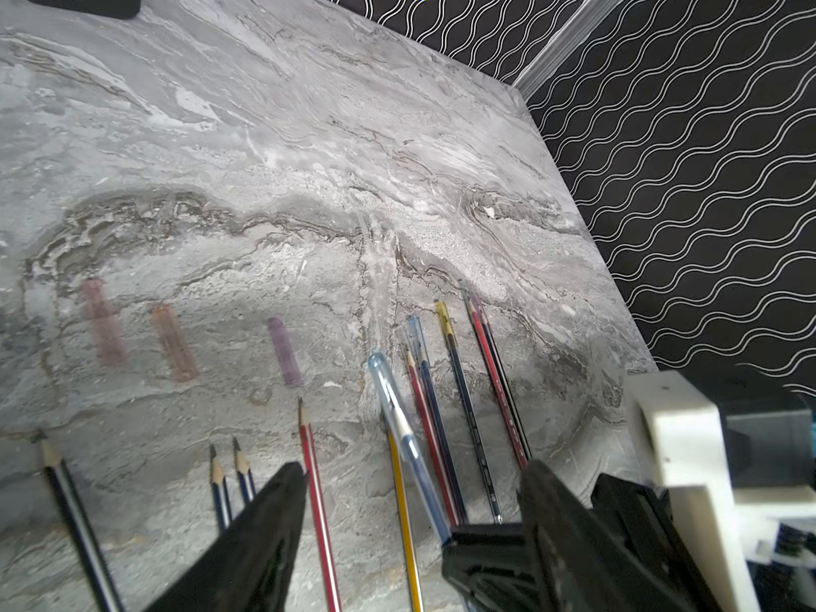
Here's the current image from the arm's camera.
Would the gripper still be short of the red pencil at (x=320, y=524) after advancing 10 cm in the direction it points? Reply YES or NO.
NO.

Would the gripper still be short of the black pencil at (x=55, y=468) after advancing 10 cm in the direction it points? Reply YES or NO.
NO.

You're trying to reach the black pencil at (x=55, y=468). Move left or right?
Easy: left.

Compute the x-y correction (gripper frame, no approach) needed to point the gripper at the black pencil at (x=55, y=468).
The gripper should go 17.0 cm to the left and 5.5 cm down.

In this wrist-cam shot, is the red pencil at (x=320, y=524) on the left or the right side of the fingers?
I'm going with left.

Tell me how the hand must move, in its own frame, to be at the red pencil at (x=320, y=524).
Measured from the fingertips in gripper coordinates, the red pencil at (x=320, y=524) lies 6.0 cm to the left, 13.1 cm down and 6.7 cm forward.

